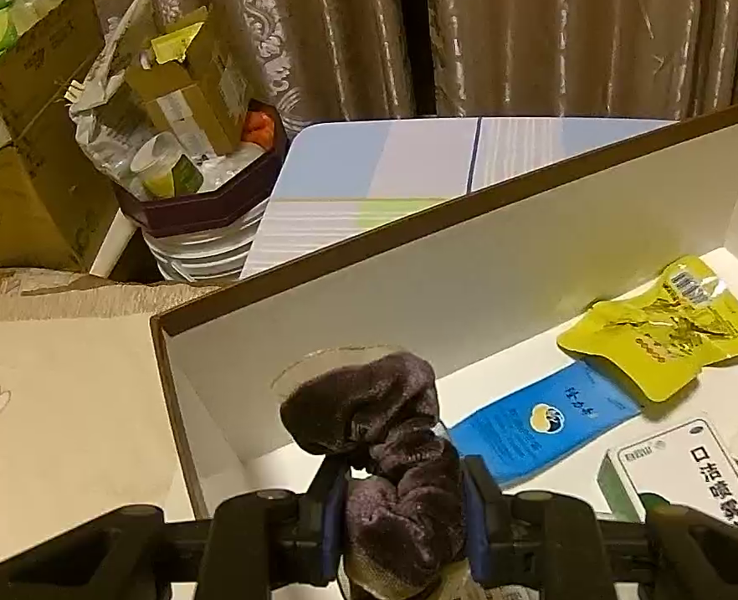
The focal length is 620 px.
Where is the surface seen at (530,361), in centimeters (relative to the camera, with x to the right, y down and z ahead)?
(8.9, 3.4, 33.5)

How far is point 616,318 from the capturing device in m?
0.33

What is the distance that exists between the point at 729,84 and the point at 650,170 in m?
1.23

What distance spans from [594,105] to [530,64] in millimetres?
193

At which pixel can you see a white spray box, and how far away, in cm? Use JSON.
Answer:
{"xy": [708, 480], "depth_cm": 24.0}

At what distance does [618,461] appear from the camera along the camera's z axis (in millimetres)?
256

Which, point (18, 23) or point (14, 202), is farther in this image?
point (18, 23)

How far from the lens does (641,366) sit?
11.60 inches

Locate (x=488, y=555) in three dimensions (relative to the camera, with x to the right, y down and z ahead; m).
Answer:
(0.019, 0.042, 0.097)

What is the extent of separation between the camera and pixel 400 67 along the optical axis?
1.37 metres

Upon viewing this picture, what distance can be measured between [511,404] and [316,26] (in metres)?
1.29

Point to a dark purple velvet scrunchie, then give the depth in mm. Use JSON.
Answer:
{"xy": [390, 454], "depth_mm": 132}

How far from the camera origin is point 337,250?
25.0 cm

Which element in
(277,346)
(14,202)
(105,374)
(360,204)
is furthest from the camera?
(14,202)

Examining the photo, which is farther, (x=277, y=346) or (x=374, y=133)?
(x=374, y=133)

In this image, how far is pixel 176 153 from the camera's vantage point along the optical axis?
0.89 meters

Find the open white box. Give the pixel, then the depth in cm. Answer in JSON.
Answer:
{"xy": [505, 278], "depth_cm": 30.0}

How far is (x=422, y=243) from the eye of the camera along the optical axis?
0.864 ft

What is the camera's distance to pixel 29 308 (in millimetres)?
883

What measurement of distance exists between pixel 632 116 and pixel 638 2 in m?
0.30
